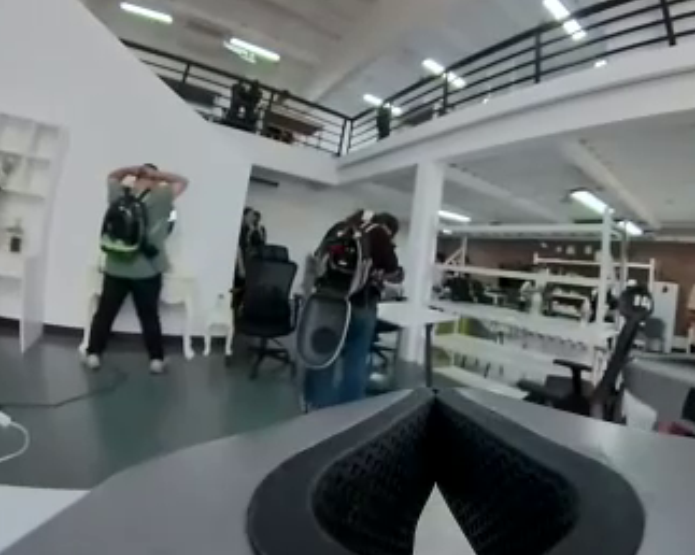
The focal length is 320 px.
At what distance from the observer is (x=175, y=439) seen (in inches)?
71.75

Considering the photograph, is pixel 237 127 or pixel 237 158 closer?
pixel 237 158

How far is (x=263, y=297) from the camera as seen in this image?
10.500 feet

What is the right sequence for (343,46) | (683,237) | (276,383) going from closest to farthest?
1. (276,383)
2. (683,237)
3. (343,46)

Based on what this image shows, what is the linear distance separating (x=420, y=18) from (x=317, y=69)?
3514mm

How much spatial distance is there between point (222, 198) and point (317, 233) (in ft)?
8.914

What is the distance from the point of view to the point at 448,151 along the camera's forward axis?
3189 millimetres

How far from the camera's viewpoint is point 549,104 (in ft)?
6.990

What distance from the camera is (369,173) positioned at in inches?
179.99

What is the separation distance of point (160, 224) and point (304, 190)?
359.4cm

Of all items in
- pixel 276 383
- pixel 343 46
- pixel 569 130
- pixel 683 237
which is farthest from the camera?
pixel 343 46

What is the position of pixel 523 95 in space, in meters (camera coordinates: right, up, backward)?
(1.496, 1.589, -2.272)

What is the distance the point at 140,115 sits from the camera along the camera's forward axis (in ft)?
9.375

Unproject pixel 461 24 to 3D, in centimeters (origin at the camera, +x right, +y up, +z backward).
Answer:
(198.2, 483.3, -480.7)

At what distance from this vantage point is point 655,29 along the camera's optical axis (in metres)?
1.387

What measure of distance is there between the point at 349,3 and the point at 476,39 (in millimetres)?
2675

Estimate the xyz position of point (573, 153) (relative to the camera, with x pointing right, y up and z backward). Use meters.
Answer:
(2.241, 1.222, -2.591)

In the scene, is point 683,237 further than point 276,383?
Yes

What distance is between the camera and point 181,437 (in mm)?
1851

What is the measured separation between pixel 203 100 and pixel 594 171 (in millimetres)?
5794

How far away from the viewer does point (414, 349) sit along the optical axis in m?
3.620

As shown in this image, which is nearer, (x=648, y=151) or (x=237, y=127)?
(x=648, y=151)

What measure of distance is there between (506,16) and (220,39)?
6.337 m
